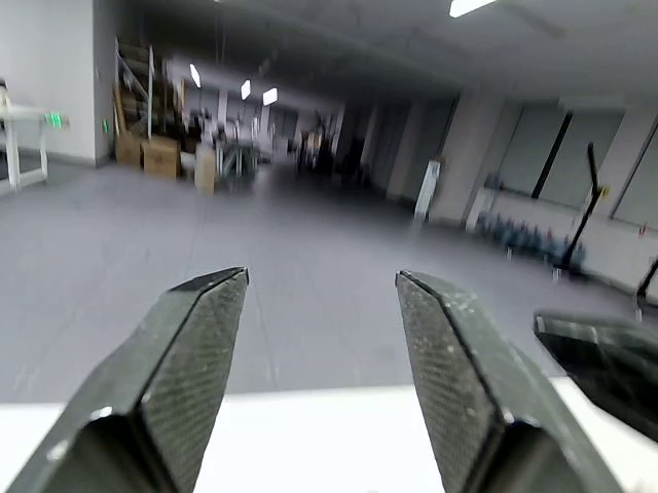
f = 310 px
Please compare point (229,349) and point (637,367) and say which is nearer to the camera.
Point (229,349)
what depth is point (451,476) at
Report lengths in cm.
Approximately 6.0 centimetres
Distance between point (229,349) and point (451,476) please
Report lengths in cm.
Approximately 6.0 centimetres
What's the 3D distance point (583,345) to point (637,367)? Report lengths in cm.
Approximately 2.1 centimetres
What's the camera's distance to point (583,345)? Report lengths in cm.
Approximately 14.4 centimetres
Depth-wise, point (604,399) or point (428,303): which comes first?
Point (428,303)
